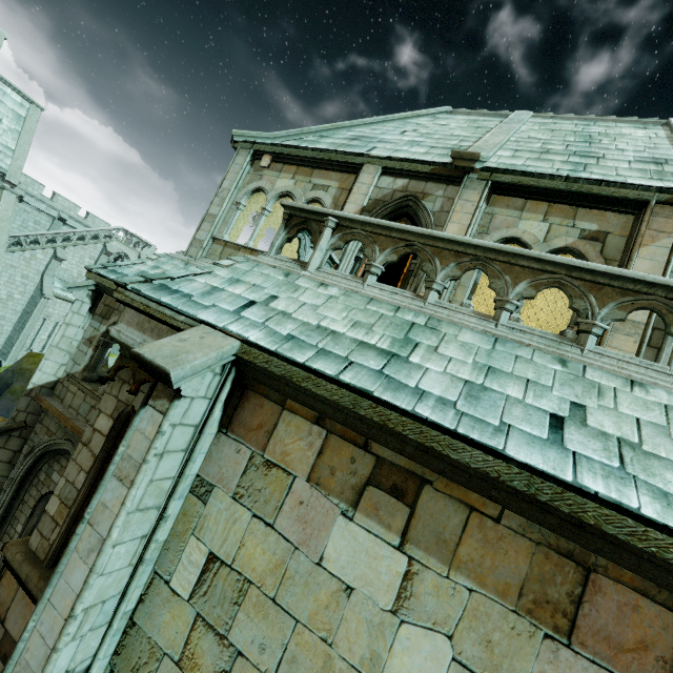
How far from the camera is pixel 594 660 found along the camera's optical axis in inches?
106

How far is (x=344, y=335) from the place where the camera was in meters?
4.34

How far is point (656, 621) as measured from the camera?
2.63 m

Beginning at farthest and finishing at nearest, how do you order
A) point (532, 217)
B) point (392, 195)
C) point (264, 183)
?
point (264, 183) → point (392, 195) → point (532, 217)

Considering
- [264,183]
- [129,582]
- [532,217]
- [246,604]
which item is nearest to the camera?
[246,604]

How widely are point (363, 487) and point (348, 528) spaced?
1.45ft

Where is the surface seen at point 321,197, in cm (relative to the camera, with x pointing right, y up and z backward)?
(-41, 374, -902)

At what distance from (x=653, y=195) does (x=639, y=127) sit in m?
6.31

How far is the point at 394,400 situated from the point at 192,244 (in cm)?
887

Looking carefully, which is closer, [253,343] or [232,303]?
[253,343]

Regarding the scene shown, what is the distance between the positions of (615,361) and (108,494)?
603 centimetres

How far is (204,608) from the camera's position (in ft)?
12.7

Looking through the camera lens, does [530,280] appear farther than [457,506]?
Yes

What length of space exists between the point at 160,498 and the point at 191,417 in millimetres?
1037

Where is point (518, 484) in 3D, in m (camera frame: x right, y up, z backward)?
(1.57, -1.27, -2.89)

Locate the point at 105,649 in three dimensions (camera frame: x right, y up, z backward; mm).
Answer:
(-2698, -3657, -3934)

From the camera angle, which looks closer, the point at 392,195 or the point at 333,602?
the point at 333,602

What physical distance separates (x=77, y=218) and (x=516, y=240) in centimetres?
3714

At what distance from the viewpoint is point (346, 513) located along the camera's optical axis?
3617 millimetres

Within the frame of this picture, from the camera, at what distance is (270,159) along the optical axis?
32.6 ft

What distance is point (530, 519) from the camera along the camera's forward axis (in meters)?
2.97

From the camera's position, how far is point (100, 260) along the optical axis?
102ft

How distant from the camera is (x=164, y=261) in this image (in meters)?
9.71
